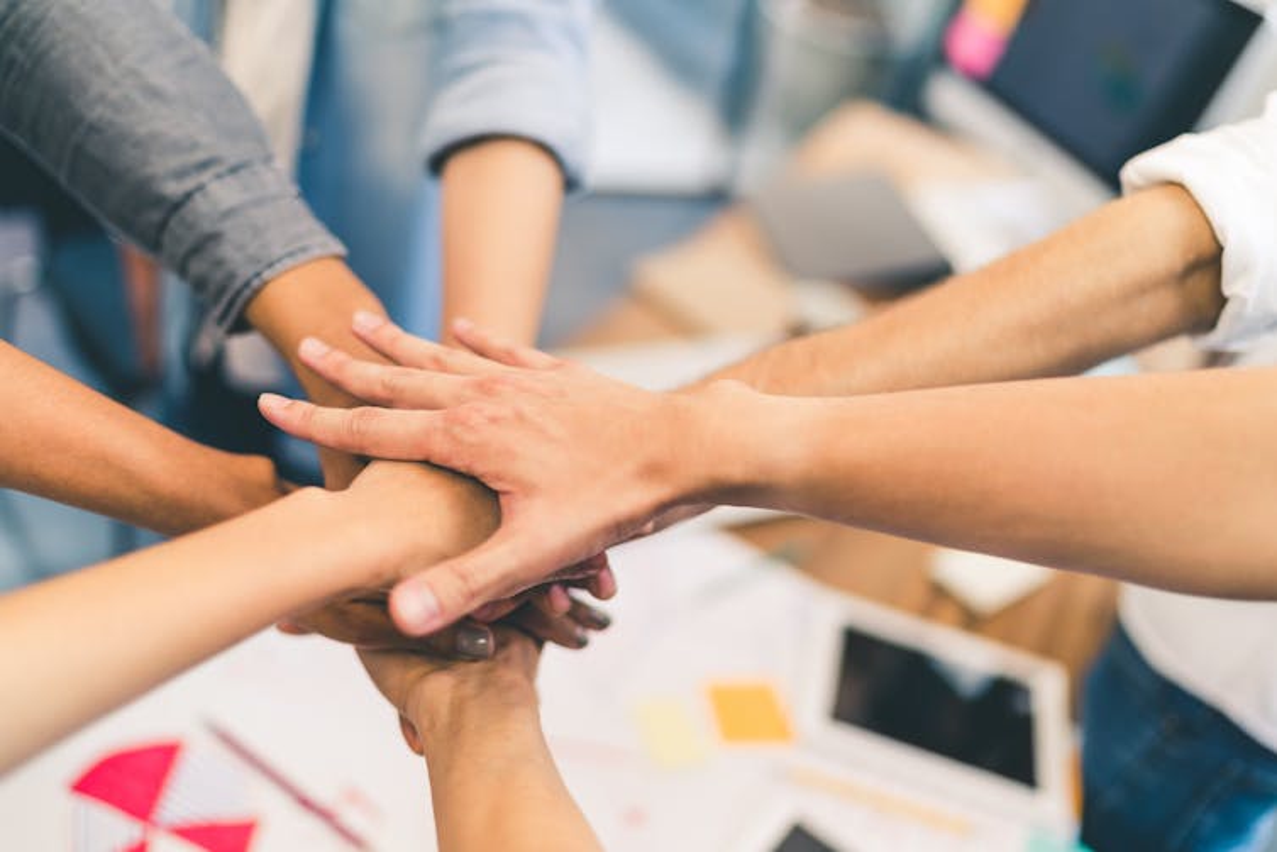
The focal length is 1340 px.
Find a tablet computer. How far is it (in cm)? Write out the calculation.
Location: (939, 712)
Edge pixels: (810, 647), (1067, 773)
Size in the image = sqrt((1067 - 810)**2 + (773 - 647)**2) = 286 px
Real size ~ 21.7 cm
Depth = focal length * real size / size in the image = 1340 * 21.7 / 286 = 101.7 cm
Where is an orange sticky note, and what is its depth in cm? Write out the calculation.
Location: (749, 713)
Edge pixels: (710, 695), (793, 734)
Size in the image = sqrt((793 - 710)**2 + (734 - 695)**2) = 92 px
Real size ~ 6.9 cm
Depth = focal length * real size / size in the image = 1340 * 6.9 / 92 = 100.5 cm
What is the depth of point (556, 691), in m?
1.001
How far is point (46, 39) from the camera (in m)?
0.939
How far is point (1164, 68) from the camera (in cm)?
136.0
